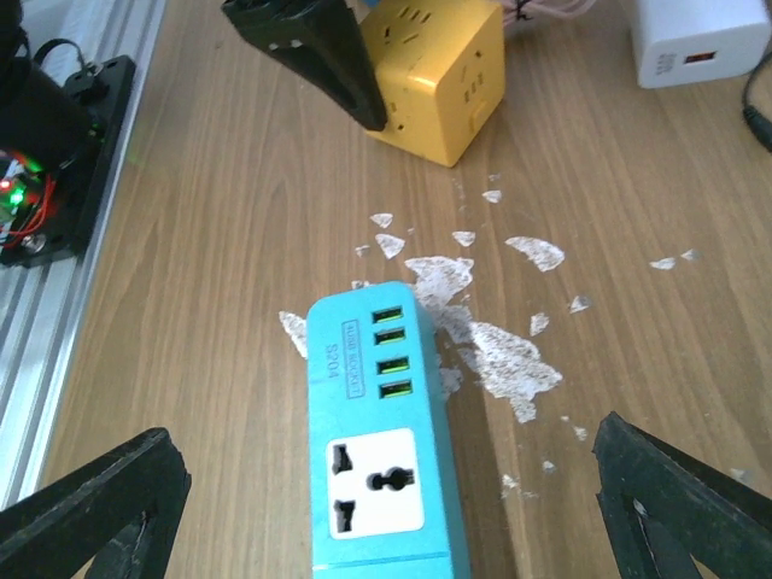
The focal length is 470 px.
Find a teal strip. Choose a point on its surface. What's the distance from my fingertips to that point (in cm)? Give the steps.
Where the fingertips would meet: at (390, 453), depth ≈ 9.6 cm
Teal strip: at (381, 421), depth ≈ 17.5 cm
Forward = object depth − fingertip depth = 17.5 − 9.6 = 7.9 cm
Right of the fingertips ≈ -0.3 cm
Down from the fingertips ≈ 1.5 cm
Total distance = √(forward² + right² + down²) = √(7.9² + (-0.3)² + 1.5²) = 8.0 cm
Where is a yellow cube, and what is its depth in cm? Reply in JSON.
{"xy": [437, 66], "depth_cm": 20.7}
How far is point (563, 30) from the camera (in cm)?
27.3
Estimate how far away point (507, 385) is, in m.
0.197
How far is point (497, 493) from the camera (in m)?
0.180
